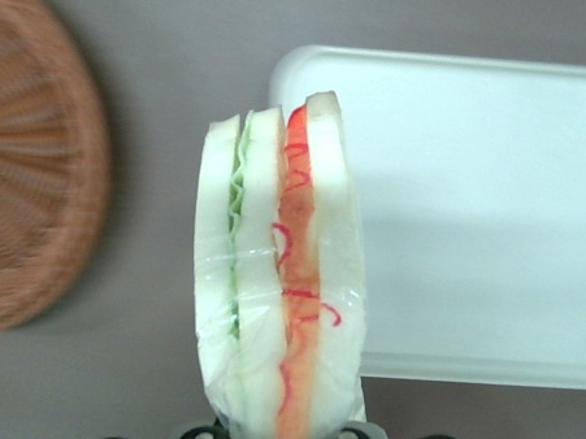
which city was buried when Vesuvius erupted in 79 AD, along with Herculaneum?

Pompeii

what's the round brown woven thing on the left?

a wicker basket

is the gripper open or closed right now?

closed around an item

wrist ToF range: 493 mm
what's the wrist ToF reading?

493 mm

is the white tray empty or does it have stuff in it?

looks empty

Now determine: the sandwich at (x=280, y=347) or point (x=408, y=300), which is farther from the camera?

Point (x=408, y=300).

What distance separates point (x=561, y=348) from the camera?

420 mm.

